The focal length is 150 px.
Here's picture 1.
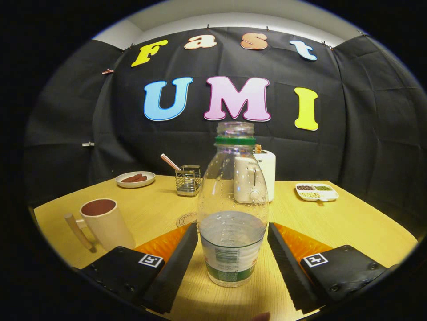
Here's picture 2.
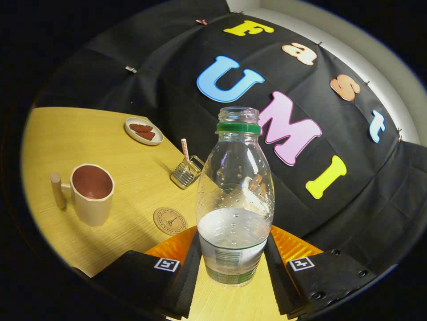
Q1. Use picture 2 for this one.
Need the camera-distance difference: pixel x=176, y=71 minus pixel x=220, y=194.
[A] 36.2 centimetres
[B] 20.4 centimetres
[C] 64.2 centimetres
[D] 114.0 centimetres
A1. [C]

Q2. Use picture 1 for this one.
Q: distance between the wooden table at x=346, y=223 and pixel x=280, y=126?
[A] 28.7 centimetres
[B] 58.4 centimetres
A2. [B]

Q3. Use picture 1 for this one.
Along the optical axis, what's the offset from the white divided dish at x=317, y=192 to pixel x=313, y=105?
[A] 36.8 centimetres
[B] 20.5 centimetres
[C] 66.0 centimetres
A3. [B]

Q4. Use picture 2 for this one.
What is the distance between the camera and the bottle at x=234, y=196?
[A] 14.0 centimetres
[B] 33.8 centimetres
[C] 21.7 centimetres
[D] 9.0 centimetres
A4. [D]

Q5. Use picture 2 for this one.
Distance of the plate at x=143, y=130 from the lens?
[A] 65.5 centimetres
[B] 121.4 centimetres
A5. [A]

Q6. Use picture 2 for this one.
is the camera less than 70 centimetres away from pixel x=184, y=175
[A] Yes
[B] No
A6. [A]

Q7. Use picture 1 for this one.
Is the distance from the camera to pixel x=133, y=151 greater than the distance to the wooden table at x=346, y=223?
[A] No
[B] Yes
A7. [B]

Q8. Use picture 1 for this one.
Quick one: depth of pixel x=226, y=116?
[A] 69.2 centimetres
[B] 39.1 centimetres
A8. [A]

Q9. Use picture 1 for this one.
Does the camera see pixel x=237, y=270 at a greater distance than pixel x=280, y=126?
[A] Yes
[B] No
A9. [B]

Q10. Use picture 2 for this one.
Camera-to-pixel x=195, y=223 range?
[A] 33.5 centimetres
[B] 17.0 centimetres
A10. [A]

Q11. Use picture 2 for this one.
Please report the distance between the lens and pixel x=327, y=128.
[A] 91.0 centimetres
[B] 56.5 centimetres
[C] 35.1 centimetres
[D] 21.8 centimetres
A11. [B]

